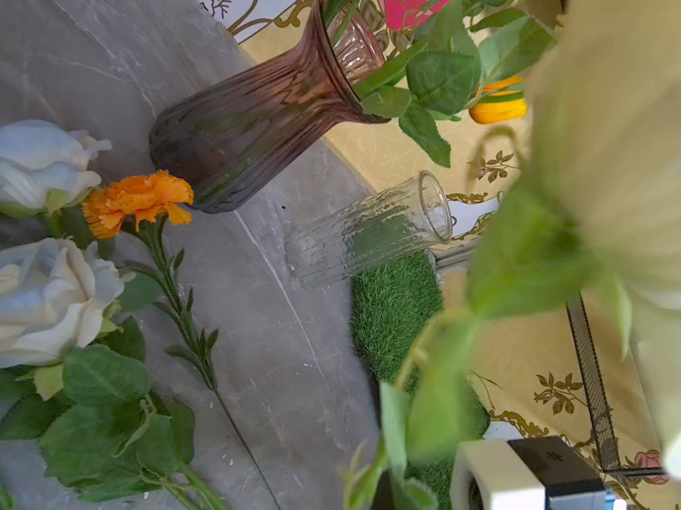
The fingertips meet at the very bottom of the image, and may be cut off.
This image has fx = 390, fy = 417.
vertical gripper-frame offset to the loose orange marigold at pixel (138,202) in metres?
Up: 0.002 metres.
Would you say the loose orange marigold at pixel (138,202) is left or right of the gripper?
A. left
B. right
A.
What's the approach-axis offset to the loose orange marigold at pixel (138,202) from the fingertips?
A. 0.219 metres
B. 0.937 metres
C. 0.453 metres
A.
